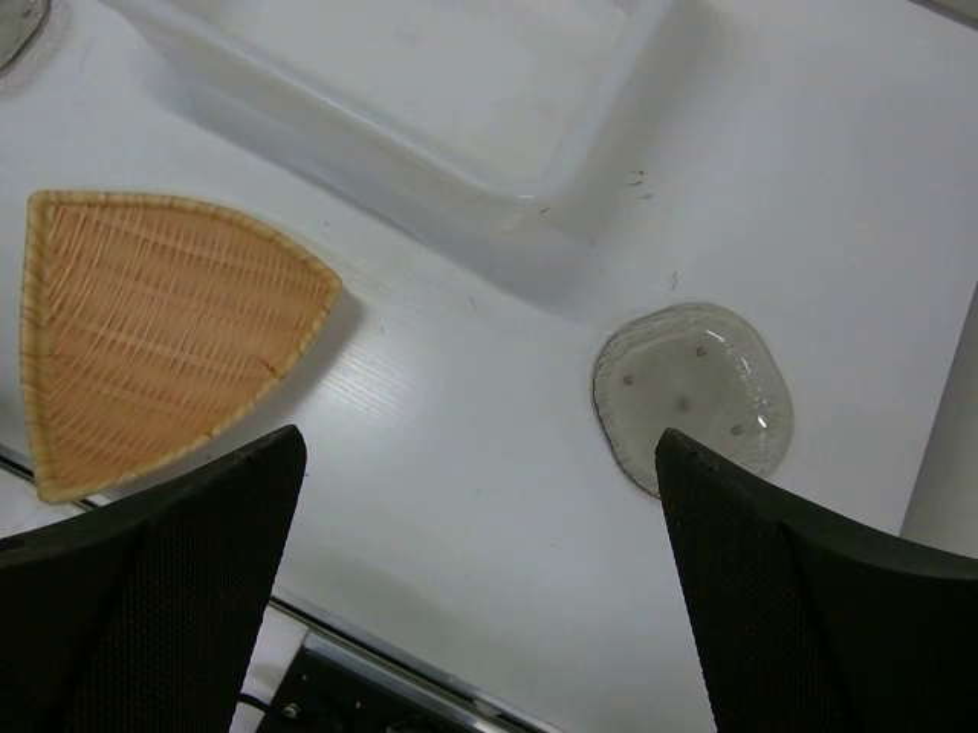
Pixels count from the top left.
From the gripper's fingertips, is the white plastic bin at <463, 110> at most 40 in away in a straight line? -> yes
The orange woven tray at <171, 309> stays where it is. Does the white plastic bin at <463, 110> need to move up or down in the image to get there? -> down
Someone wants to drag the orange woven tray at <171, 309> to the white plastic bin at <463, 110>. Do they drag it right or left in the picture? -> right
